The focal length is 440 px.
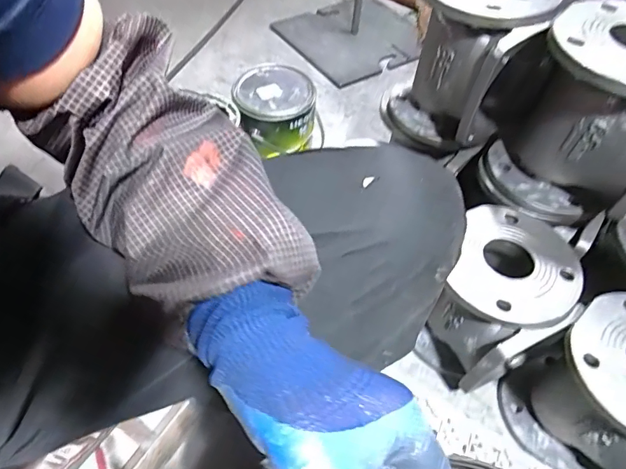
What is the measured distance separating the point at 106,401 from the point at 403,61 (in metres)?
1.077

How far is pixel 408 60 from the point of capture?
1.135 metres

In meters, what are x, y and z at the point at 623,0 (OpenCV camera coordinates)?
(0.348, -0.260, 0.542)

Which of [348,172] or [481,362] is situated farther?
[481,362]

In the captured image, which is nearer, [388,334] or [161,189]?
[161,189]

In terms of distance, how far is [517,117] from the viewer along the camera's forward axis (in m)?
0.678

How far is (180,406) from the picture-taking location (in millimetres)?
585

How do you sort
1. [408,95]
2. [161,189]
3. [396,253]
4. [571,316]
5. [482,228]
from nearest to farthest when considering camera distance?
[161,189]
[396,253]
[571,316]
[482,228]
[408,95]

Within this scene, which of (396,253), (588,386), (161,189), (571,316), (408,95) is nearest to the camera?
(161,189)

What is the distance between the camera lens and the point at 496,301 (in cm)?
53.1

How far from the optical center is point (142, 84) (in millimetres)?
254

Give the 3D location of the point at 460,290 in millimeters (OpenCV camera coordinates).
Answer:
(179, 71, 537)

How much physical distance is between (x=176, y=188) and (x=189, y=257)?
44 mm

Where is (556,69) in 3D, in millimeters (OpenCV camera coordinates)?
(309, -207, 600)

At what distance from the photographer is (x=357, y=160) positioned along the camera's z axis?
0.960 feet

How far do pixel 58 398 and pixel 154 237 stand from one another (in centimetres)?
15.3

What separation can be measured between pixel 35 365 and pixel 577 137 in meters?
0.600

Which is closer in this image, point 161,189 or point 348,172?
point 161,189

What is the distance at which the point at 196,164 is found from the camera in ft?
0.815

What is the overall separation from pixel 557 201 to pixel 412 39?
2.361 feet

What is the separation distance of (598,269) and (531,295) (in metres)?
0.297

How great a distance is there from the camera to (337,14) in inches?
49.66

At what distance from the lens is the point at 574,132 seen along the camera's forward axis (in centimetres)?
55.6
